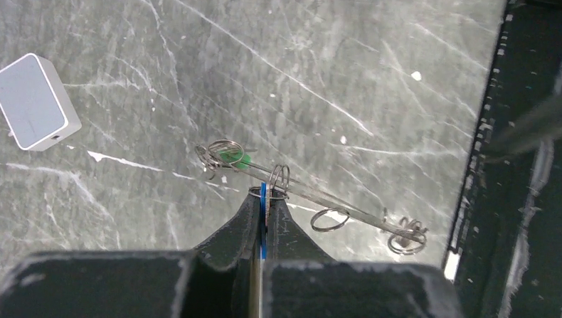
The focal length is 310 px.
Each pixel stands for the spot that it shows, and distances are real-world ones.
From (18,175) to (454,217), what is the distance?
20.60 inches

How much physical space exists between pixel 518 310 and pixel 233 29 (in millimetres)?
434

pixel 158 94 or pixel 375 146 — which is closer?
pixel 375 146

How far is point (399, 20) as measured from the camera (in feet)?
1.12

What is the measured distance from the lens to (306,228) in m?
0.34

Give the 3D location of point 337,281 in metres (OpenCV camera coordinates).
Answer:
(0.006, 0.013, 0.032)

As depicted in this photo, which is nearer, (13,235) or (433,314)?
(433,314)

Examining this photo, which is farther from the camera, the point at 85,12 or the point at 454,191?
the point at 85,12

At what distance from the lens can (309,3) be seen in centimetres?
35.5

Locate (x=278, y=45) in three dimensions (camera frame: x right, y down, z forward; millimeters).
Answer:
(-3, -131, 356)

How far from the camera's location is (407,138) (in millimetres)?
335

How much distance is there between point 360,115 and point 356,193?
8.6cm

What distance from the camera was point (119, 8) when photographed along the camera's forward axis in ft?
1.25

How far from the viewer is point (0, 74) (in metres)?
0.37

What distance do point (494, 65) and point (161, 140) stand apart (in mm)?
385

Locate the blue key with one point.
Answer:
(262, 195)

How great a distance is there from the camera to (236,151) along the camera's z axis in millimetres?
355

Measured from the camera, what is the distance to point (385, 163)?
13.24 inches
